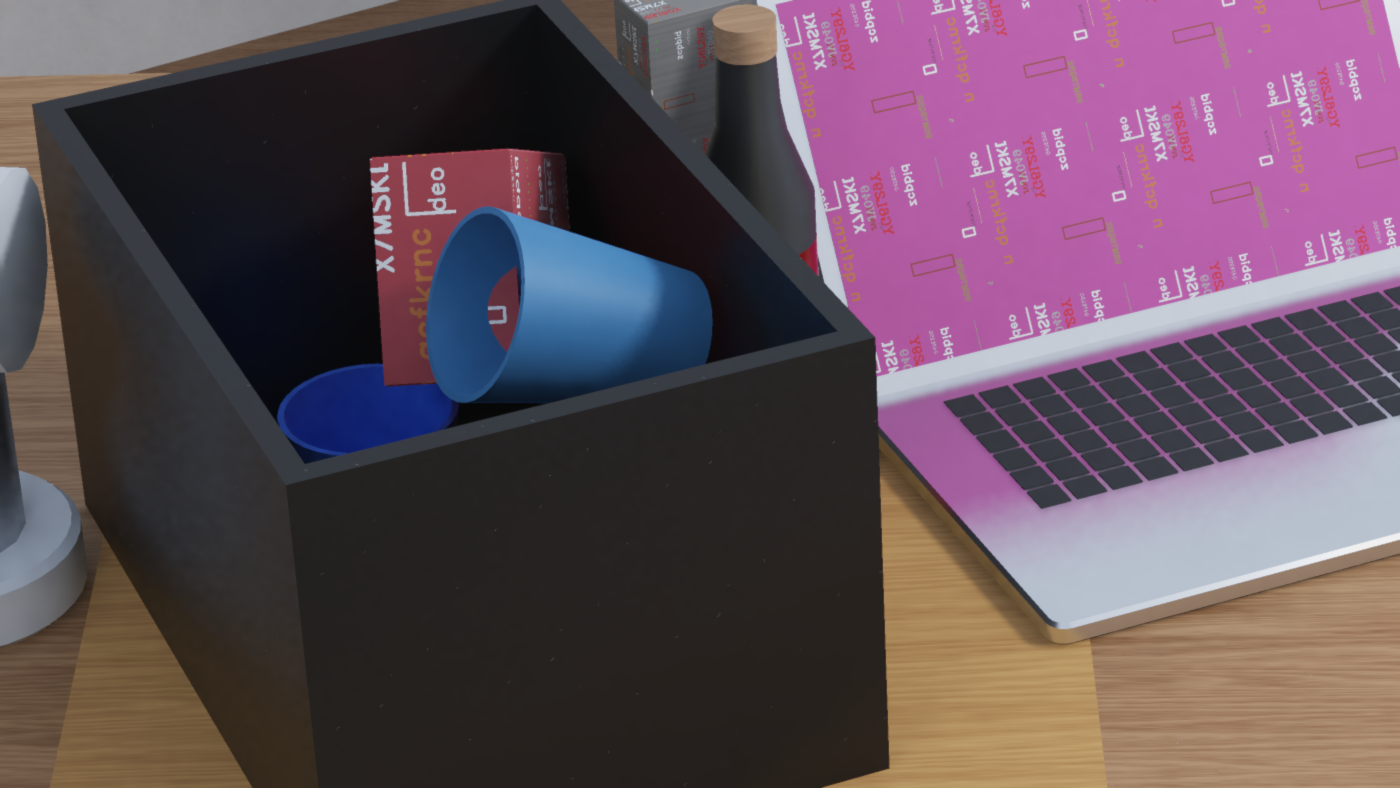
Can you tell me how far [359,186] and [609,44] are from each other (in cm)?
243.3

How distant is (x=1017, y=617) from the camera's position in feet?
7.174

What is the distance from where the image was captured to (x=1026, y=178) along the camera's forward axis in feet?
7.782

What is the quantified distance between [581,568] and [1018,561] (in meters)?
0.307

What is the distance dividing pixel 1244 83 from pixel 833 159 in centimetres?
22.7

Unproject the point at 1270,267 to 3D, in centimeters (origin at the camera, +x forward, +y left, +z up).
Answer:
(240.9, -29.1, 6.5)

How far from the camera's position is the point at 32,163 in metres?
2.631

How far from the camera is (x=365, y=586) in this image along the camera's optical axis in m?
1.933

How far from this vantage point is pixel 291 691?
6.482ft

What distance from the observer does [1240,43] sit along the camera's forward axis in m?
2.411

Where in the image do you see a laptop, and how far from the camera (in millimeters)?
[1119, 281], 2384 millimeters

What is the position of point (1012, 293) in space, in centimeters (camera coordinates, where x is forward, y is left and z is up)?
(236.6, -15.7, 5.0)

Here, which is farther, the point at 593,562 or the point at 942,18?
the point at 942,18

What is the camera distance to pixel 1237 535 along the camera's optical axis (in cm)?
221.6

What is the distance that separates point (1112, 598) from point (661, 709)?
26.0 centimetres

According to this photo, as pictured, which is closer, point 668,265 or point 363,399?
point 668,265

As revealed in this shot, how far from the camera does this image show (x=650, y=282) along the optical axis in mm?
2079

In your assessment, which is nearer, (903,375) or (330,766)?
(330,766)
